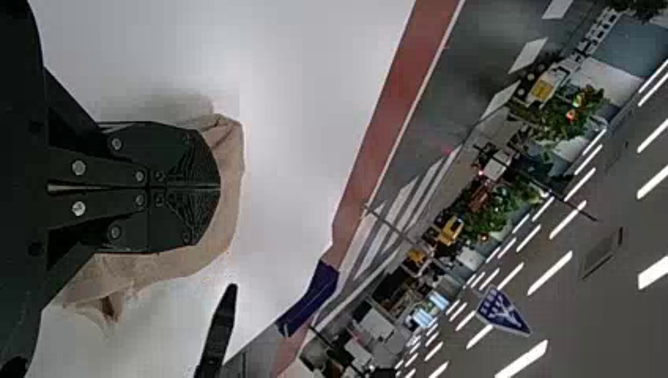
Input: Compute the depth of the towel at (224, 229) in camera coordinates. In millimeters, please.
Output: 407 mm
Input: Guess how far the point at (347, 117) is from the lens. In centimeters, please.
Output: 56.6 cm
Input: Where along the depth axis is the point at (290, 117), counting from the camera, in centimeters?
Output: 44.7 cm
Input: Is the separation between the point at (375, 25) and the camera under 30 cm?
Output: No
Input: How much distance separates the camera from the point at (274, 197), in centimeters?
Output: 54.3 cm
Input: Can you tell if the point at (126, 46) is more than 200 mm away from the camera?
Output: Yes
